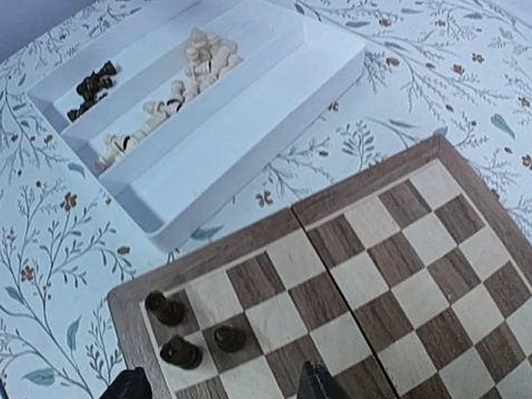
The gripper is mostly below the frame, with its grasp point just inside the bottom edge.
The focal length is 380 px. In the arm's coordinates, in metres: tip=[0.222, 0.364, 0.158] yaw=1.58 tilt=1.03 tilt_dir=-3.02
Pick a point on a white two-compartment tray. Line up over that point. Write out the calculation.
White two-compartment tray: at (188, 168)
Where the gripper would land: (262, 397)
Gap right in the picture ≈ -0.051 m
Gap up in the picture ≈ 0.186 m
Picture right, in the arm's axes = (cos(yaw), sin(yaw)) = (cos(1.58), sin(1.58)) = (-0.009, 1.000)
Picture up, in the arm's axes = (-sin(yaw), cos(yaw)) = (-1.000, -0.009)
Move = gap right × picture right + gap up × picture up = -0.051 × (-0.009, 1.000) + 0.186 × (-1.000, -0.009) = (-0.186, -0.053) m
Goal = tip + move = (0.222, 0.364) + (-0.186, -0.053) = (0.036, 0.311) m
Length of the move = √((-0.186)² + (-0.053)²) = 0.193 m
Lined up before moving (within 0.02 m)? 0.193 ≥ 0.02, so no
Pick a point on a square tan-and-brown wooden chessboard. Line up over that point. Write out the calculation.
Square tan-and-brown wooden chessboard: at (398, 279)
Where the gripper would land: (262, 397)
Gap right in the picture ≈ 0.092 m
Gap up in the picture ≈ 0.062 m
Picture right, in the arm's axes = (cos(yaw), sin(yaw)) = (cos(1.58), sin(1.58)) = (-0.009, 1.000)
Picture up, in the arm's axes = (-sin(yaw), cos(yaw)) = (-1.000, -0.009)
Move = gap right × picture right + gap up × picture up = 0.092 × (-0.009, 1.000) + 0.062 × (-1.000, -0.009) = (-0.063, 0.091) m
Goal = tip + move = (0.222, 0.364) + (-0.063, 0.091) = (0.159, 0.455) m
Length of the move = √((-0.063)² + 0.091²) = 0.111 m
Lined up before moving (within 0.02 m)? 0.111 ≥ 0.02, so no
